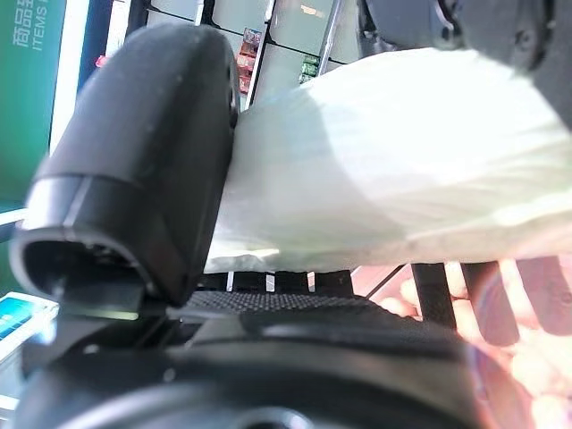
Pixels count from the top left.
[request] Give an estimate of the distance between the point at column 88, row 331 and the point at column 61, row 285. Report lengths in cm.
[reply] About 1.0 centimetres.
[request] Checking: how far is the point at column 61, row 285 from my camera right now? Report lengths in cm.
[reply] About 4.8 centimetres.
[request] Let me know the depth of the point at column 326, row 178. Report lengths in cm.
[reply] About 8.0 centimetres.
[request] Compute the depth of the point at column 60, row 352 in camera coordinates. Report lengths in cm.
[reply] About 4.6 centimetres.
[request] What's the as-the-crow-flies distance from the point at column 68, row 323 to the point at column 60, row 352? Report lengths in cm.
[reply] About 0.5 centimetres.
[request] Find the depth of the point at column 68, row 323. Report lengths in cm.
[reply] About 4.7 centimetres.
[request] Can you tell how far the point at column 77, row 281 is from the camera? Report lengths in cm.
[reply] About 4.9 centimetres.
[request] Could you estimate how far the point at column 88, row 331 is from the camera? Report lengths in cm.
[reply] About 4.7 centimetres.
